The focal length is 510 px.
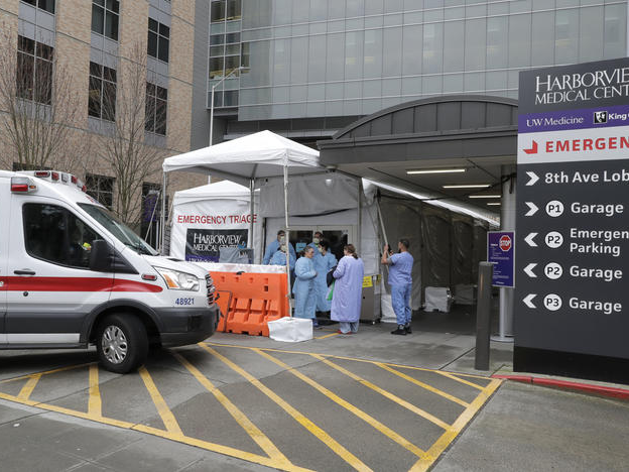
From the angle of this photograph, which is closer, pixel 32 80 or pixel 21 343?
pixel 21 343

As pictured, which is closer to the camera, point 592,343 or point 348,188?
point 592,343

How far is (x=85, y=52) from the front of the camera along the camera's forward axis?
84.8 ft

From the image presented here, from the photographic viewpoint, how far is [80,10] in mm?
25746

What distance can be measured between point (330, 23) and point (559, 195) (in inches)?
1238

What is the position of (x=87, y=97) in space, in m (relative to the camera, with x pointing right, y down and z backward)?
(-11.11, -6.78, -25.19)

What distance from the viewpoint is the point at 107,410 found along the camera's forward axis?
5175 mm

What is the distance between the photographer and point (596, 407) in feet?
18.8

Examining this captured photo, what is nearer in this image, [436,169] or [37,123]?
[436,169]

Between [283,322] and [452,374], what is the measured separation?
10.8 ft

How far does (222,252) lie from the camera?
13.2 meters

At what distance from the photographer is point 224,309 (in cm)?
1001

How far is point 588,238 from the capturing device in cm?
653

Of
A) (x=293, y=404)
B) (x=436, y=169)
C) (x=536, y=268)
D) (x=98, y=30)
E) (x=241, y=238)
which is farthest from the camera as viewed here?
(x=98, y=30)

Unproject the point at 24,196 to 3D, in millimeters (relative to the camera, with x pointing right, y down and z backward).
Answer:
(-3638, -500, -6484)

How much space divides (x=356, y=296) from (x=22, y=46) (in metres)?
19.9

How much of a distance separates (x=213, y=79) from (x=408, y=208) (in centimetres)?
2768

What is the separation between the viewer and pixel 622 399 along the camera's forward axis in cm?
608

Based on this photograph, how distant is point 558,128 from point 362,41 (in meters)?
29.5

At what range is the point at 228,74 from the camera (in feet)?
122

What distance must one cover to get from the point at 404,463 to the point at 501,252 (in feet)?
20.2

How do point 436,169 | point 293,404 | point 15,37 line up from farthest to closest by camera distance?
point 15,37 → point 436,169 → point 293,404

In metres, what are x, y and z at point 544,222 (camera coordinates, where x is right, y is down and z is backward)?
(3.10, -0.18, -6.81)
